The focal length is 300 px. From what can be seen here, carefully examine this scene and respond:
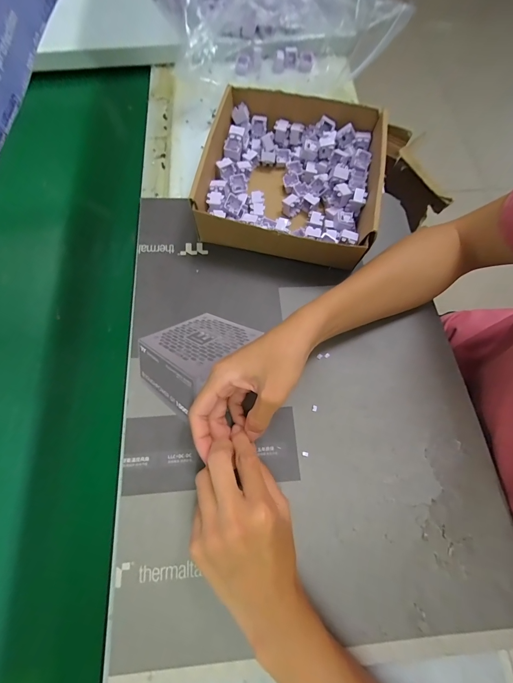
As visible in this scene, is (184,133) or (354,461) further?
(184,133)

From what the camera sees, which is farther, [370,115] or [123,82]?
[123,82]

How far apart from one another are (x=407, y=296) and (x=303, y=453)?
0.666 feet

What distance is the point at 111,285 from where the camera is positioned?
0.377 metres

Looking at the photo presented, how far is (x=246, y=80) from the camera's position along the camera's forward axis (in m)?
0.509

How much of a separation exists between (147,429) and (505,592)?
0.355 metres

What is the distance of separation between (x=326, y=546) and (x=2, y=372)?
15.45 inches

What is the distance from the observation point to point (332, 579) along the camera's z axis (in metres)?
0.267

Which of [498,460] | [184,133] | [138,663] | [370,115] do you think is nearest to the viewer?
[138,663]

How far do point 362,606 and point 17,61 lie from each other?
0.433 m

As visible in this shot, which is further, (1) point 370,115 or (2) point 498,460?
(1) point 370,115

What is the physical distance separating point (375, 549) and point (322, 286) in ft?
0.900

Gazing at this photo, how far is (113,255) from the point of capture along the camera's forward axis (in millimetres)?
392

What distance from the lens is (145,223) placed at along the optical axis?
1.267ft

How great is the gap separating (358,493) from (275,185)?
0.396 meters

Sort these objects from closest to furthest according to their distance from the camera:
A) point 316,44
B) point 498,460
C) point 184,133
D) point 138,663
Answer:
point 138,663, point 498,460, point 184,133, point 316,44

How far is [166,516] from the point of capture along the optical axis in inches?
10.99

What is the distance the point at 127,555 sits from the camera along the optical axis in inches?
10.50

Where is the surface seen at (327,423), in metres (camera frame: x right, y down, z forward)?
(0.073, 0.085, 0.313)

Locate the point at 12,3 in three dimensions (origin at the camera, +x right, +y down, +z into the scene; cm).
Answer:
(-11.7, -16.3, 14.6)

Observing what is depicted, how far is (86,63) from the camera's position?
0.481 meters

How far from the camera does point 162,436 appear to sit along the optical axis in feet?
0.988

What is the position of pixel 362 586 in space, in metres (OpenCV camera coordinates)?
(0.093, 0.215, 0.266)
